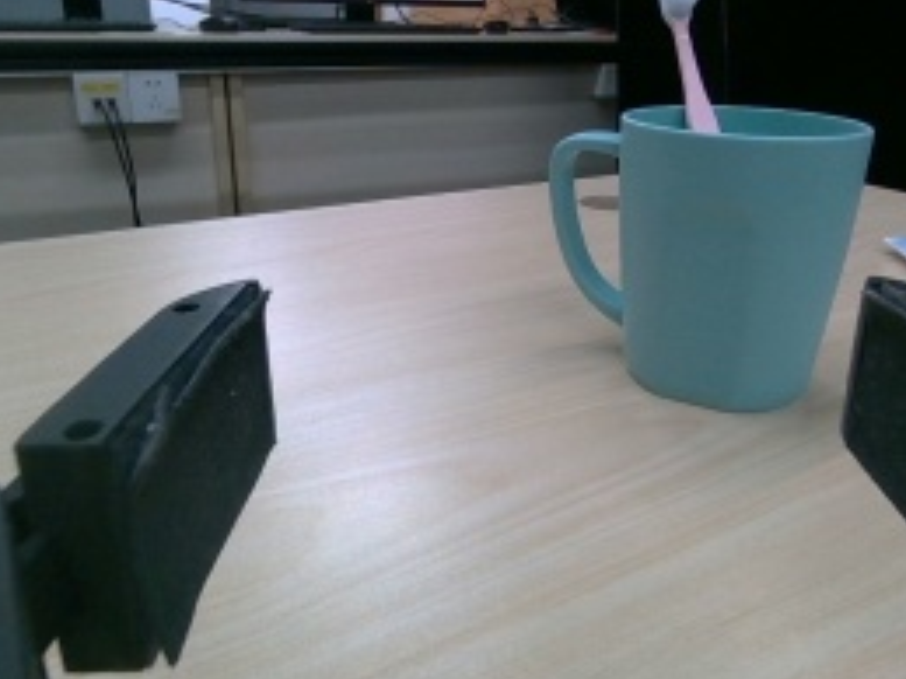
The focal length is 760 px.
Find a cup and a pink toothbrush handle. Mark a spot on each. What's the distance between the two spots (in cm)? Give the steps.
Cup: at (739, 194), depth ~ 24.3 cm
Pink toothbrush handle: at (694, 96), depth ~ 30.8 cm
Difference in the image plane ~ 4.7 cm
Depth difference = 30.8 - 24.3 = 6.5 cm
Distance = sqrt(difference in the image plane**2 + depth difference**2) = sqrt(4.7**2 + 6.5**2) = 8.0 cm
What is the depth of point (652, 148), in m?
0.254
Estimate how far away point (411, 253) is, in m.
0.452
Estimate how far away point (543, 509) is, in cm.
22.2
